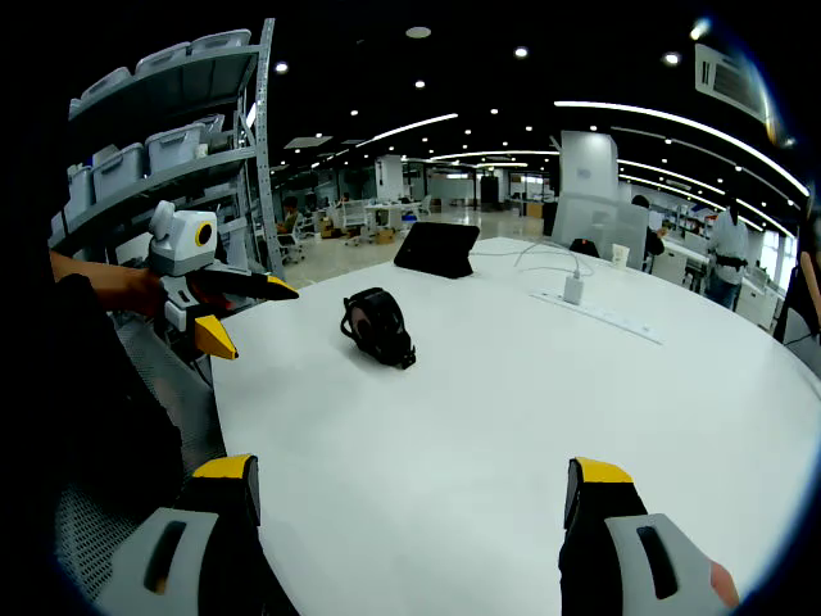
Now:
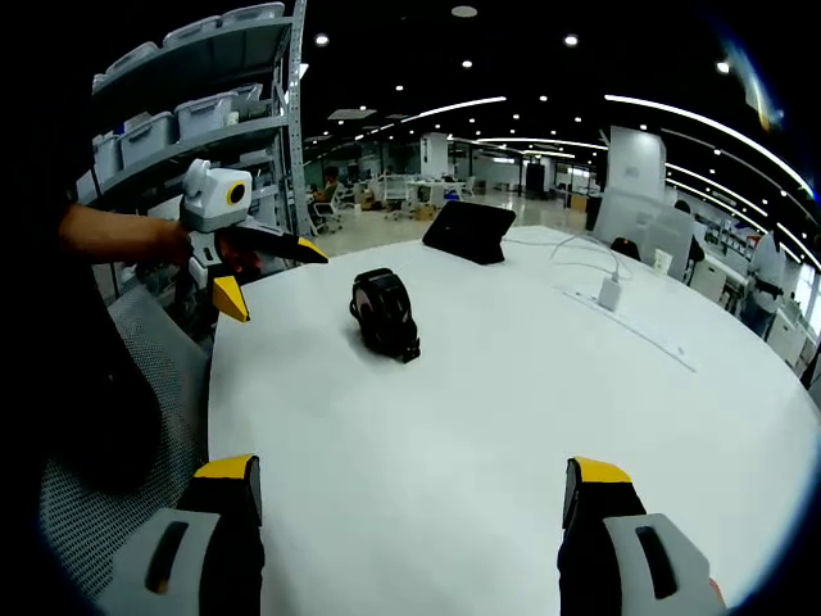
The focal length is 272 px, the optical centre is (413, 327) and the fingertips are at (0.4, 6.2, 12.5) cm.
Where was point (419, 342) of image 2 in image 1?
[415, 349]
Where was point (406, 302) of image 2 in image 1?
[399, 315]
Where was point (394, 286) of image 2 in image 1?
[388, 302]
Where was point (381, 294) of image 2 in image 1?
[377, 310]
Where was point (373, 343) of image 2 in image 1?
[373, 355]
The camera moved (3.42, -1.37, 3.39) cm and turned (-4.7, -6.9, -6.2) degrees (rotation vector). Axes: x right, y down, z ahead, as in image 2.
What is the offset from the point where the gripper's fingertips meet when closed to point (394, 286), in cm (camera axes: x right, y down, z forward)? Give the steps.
Same point in image 1: (388, 302)
Lens distortion: small
Corrected for the turn = (388, 302) rotated by (4.7, 6.9, 6.2) degrees = (425, 279)
Shift in x = 425 - 394 = 31 px
Pixels from centre = 425 - 413 = 12 px
Depth = (focal length * move right - pixels from centre * move ahead) / shift = (272 * 3.42 - 12 * 3.39) / 31 = (930.24 - 40.68) / 31 = 889.56 / 31 = 28.7 cm
Right of the camera = (x - centre x) * depth / focal length = (394 - 413) * 28.7 / 272 = -2.0 cm
Down from the camera = (y - centre y) * depth / focal length = (286 - 327) * 28.7 / 272 = -4.3 cm
From the fingertips = (right, down, depth) - fingertips = (-2.0, -4.3, 28.7) - (0.4, 6.2, 12.5) = (-2.4, -10.5, 16.2) cm
Between the fingers? no
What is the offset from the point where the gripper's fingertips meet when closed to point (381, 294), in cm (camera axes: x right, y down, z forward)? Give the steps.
Same point in image 1: (377, 310)
Lens distortion: small
Corrected for the turn = (377, 310) rotated by (4.7, 6.9, 6.2) degrees = (413, 286)
Shift in x = 413 - 381 = 32 px
Pixels from centre = 413 - 413 = 0 px
Depth = (focal length * move right - pixels from centre * move ahead) / shift = (272 * 3.42 - 0 * 3.39) / 32 = (930.24 - 0) / 32 = 930.24 / 32 = 29.1 cm
Right of the camera = (x - centre x) * depth / focal length = (381 - 413) * 29.1 / 272 = -3.4 cm
Down from the camera = (y - centre y) * depth / focal length = (294 - 327) * 29.1 / 272 = -3.5 cm
From the fingertips = (right, down, depth) - fingertips = (-3.4, -3.5, 29.1) - (0.4, 6.2, 12.5) = (-3.8, -9.7, 16.6) cm
Between the fingers? no
